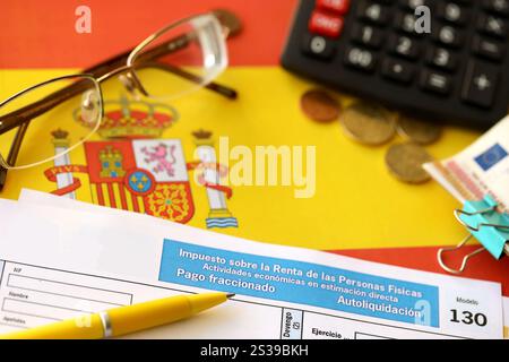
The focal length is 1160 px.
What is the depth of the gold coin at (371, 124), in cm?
47.8
